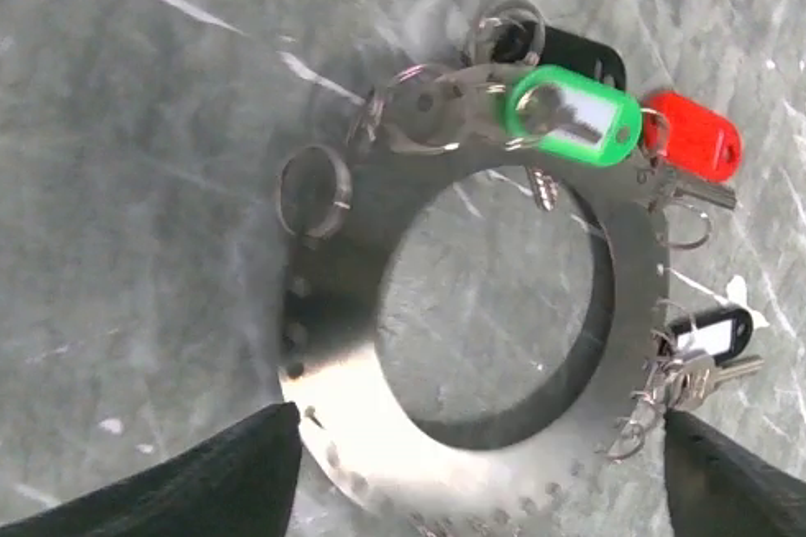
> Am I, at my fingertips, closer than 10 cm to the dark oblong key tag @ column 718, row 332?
no
